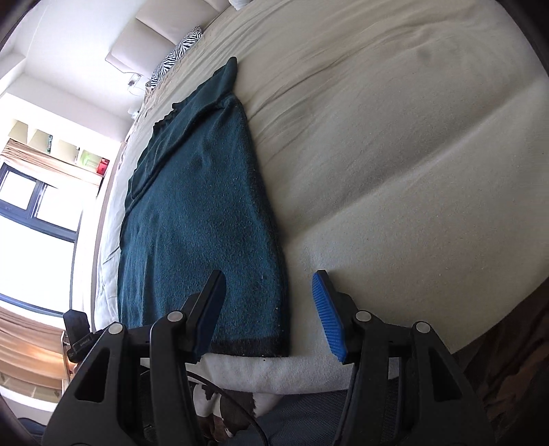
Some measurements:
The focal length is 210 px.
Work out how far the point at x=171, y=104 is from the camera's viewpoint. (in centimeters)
58.4 centimetres

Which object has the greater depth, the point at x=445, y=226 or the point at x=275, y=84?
the point at x=275, y=84

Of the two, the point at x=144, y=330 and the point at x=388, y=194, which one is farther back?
the point at x=388, y=194

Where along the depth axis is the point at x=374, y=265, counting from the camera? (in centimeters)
11.7 centimetres

